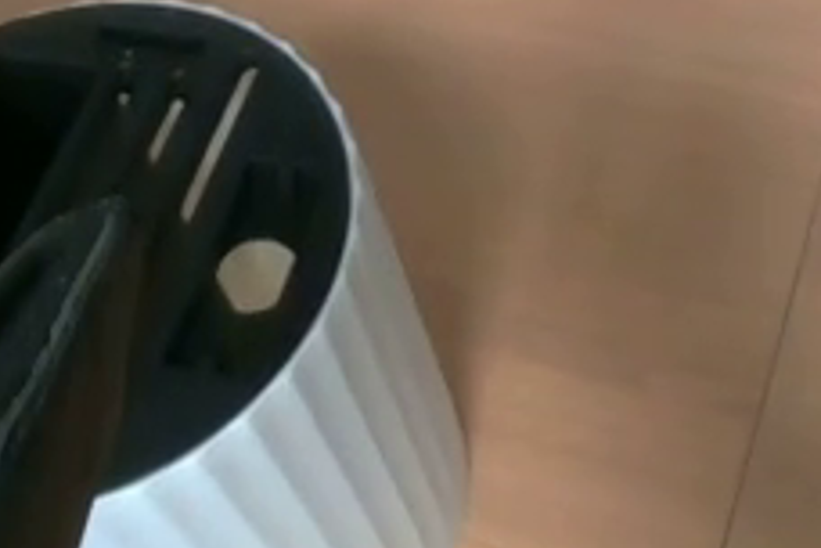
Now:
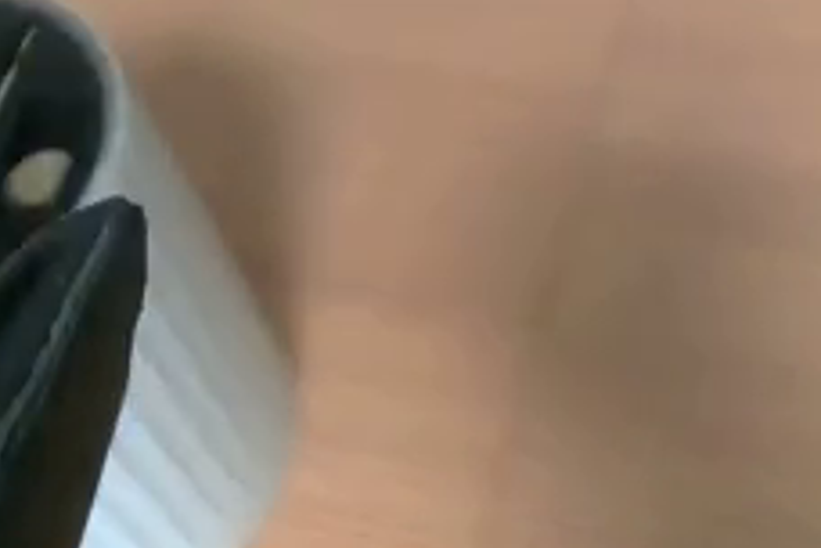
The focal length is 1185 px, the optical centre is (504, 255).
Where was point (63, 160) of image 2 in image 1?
[282, 256]
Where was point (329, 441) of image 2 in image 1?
[510, 527]
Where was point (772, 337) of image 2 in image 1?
out of view
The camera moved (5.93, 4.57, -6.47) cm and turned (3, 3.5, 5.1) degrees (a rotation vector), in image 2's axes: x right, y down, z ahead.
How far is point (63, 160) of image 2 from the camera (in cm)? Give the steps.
Match in image 1: (282, 256)
Lens distortion: small
With the camera's turn undone = (282, 256) rotated by (-3, -3.5, -5.1) degrees = (209, 342)
Parallax in y = 342 - 160 = 182 px
Pixels from centre = 342 - 255 = 87 px
Depth = (focal length · move down - pixels from centre · move ahead) / parallax = (1185 · 4.57 - 87 · (-6.47)) / 182 = (5415.45 - (-562.89)) / 182 = 5978.34 / 182 = 32.8 cm
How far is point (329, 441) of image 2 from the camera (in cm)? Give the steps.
Match in image 1: (510, 527)
Lens distortion: small
With the camera's turn undone = (510, 527) rotated by (-3, -3.5, -5.1) degrees = (465, 595)
Parallax in y = 595 - 441 = 154 px
Pixels from centre = 595 - 255 = 340 px
Depth = (focal length · move down - pixels from centre · move ahead) / parallax = (1185 · 4.57 - 340 · (-6.47)) / 154 = (5415.45 - (-2199.8)) / 154 = 7615.25 / 154 = 49.4 cm
